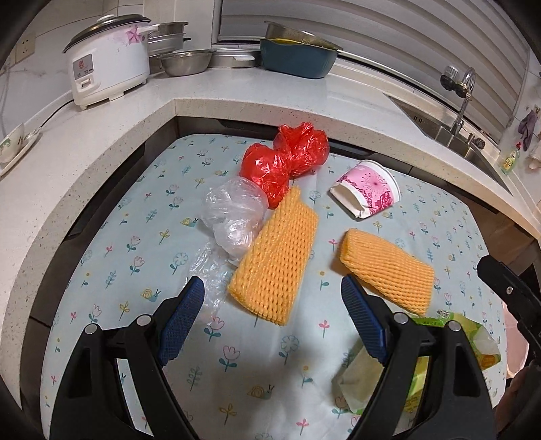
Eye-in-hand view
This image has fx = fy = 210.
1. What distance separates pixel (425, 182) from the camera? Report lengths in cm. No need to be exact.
About 36 cm
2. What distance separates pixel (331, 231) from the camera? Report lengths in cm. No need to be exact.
About 25 cm
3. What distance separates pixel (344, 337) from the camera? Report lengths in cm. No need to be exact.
About 16 cm
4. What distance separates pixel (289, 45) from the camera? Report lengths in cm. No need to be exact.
About 44 cm
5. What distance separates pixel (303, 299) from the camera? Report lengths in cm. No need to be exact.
About 19 cm
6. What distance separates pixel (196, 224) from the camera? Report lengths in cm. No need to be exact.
About 23 cm
